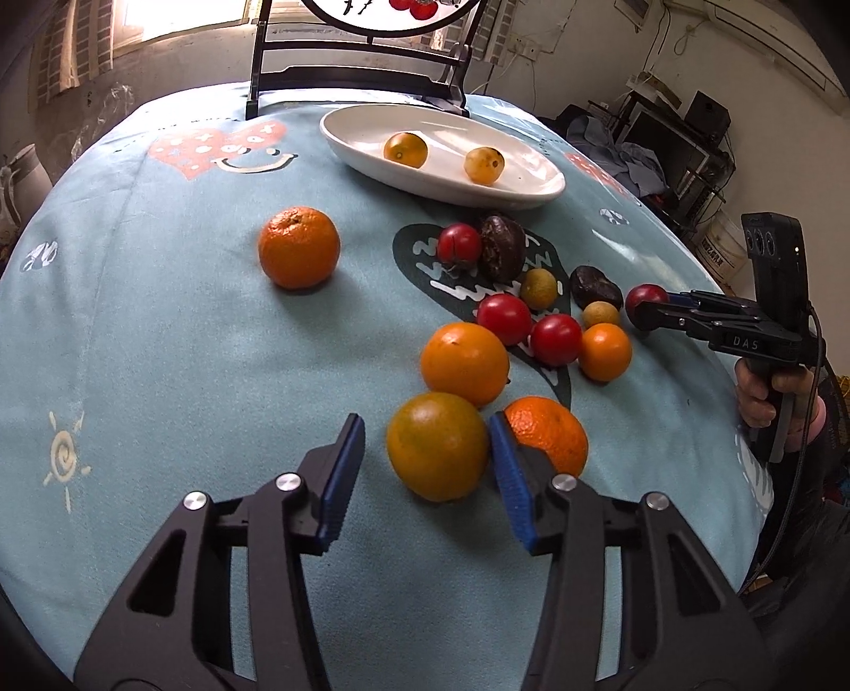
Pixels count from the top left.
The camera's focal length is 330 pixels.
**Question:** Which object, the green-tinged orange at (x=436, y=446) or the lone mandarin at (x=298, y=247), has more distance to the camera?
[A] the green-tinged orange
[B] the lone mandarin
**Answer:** B

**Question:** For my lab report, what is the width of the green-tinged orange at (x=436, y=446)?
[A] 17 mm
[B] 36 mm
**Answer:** B

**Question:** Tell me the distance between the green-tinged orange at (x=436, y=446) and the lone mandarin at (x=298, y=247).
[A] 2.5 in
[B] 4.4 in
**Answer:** B

